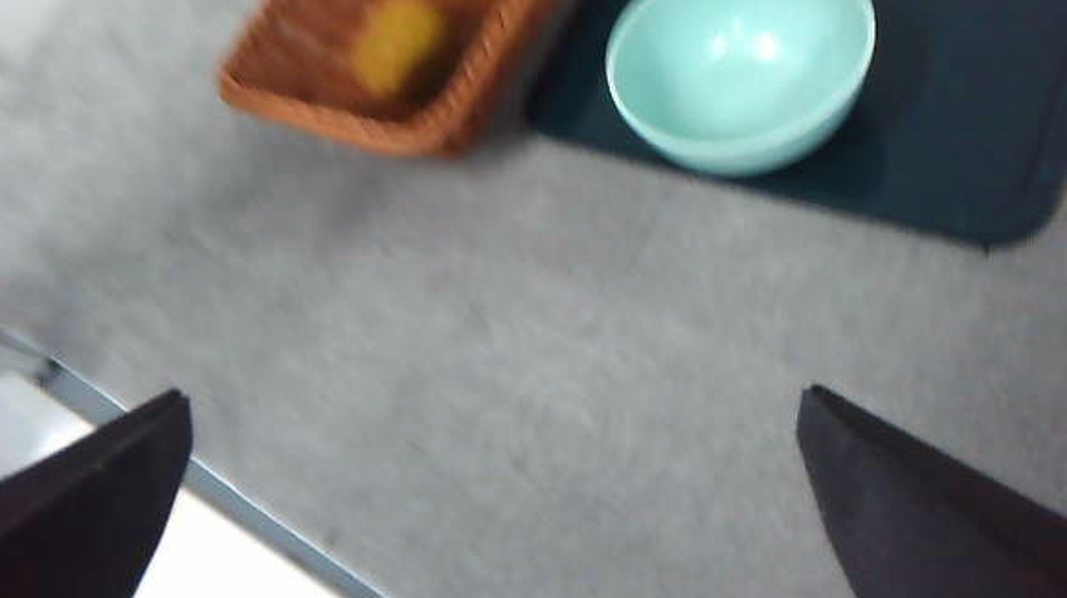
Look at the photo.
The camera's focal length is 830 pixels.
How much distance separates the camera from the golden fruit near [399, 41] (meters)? The depth is 0.481 meters.
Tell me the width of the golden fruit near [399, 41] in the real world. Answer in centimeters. I'd estimate 6.3 centimeters.
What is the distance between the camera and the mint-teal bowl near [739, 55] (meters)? About 0.438 meters from the camera.
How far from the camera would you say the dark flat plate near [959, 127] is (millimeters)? Estimated at 383 millimeters.
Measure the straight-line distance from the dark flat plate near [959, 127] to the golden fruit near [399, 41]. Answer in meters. Best guess: 0.293 meters.
